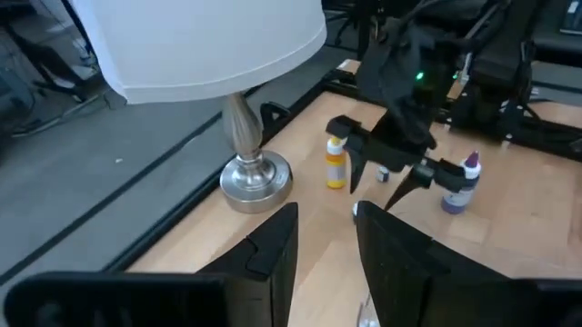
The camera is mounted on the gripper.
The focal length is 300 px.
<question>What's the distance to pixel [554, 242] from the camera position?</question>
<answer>Approximately 16.3 in.</answer>
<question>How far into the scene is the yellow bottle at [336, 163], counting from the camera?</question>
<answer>Approximately 18.6 in.</answer>
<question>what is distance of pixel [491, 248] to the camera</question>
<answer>Approximately 16.4 in.</answer>
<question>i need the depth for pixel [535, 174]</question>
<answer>Approximately 19.9 in.</answer>
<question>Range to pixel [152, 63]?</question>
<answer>Approximately 9.4 in.</answer>
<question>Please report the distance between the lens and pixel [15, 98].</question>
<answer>Approximately 94.4 in.</answer>
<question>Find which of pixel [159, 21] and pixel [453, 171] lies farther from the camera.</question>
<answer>Pixel [453, 171].</answer>
